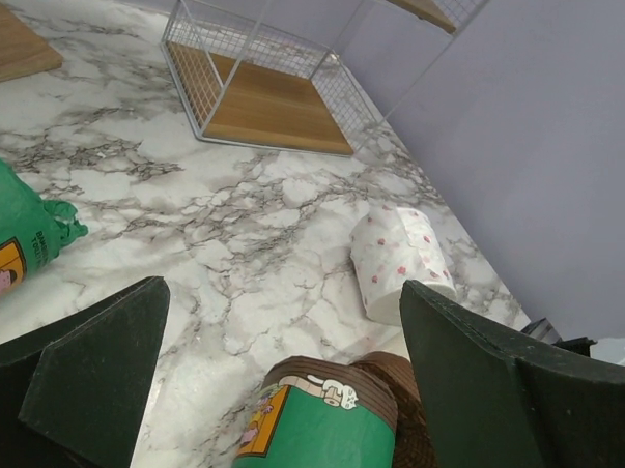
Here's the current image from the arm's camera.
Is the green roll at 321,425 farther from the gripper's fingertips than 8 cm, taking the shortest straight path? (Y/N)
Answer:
Y.
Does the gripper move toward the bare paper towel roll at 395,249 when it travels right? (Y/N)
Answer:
Y.
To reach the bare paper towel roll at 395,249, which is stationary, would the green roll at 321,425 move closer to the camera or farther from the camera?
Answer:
Farther.
